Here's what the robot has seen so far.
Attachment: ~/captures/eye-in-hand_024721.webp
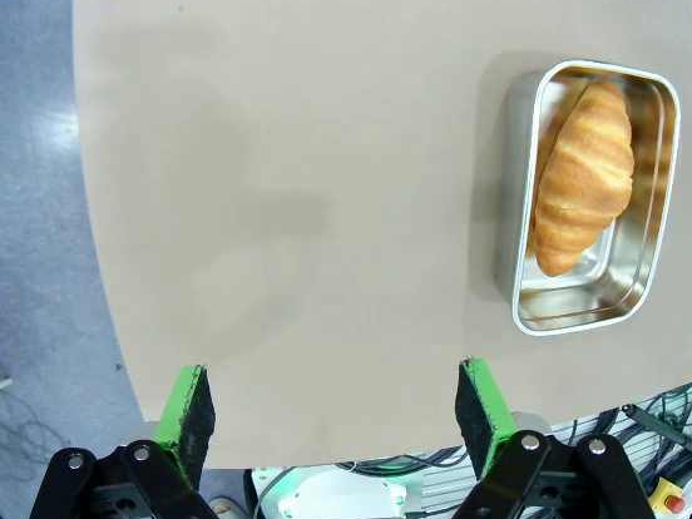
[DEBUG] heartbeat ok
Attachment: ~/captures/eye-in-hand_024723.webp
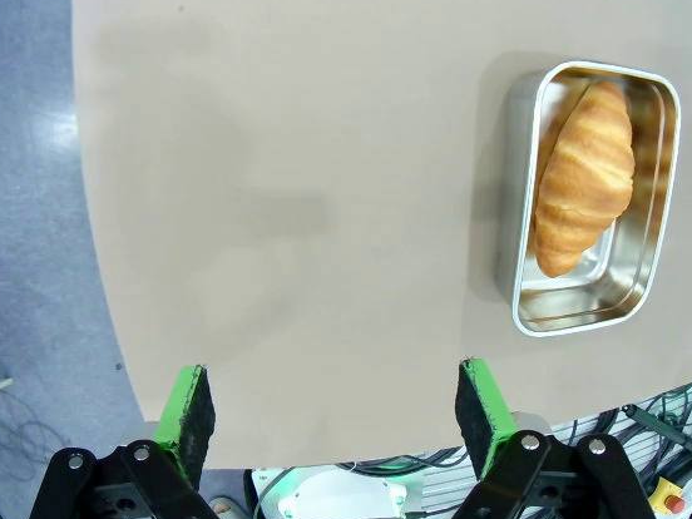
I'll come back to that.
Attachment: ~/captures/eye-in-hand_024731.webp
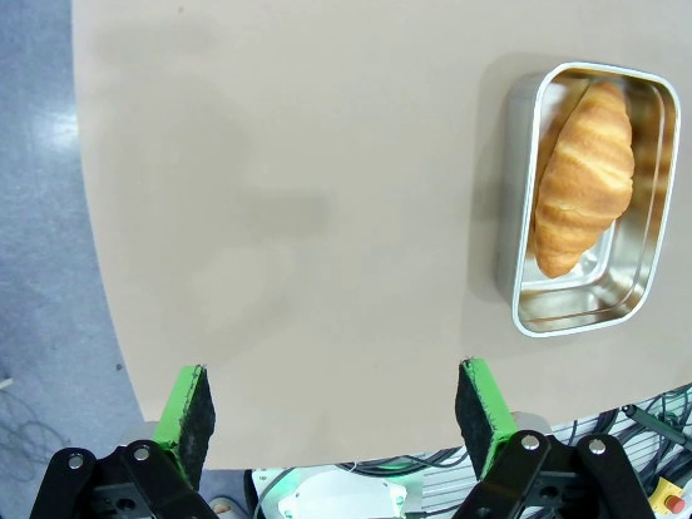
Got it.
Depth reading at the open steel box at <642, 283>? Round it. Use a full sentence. By my estimate, the open steel box at <642, 283> is 31 cm from the camera.
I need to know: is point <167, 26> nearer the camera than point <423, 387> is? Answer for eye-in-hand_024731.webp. Yes
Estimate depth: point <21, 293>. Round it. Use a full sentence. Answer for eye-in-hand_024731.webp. Seen from the camera, point <21, 293> lies at a depth of 119 cm.
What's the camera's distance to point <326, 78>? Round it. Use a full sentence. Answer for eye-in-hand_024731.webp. The z-distance from the camera to point <326, 78> is 27 cm.
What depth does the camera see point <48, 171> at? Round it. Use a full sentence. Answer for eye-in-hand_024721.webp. Point <48, 171> appears at a camera distance of 107 cm.
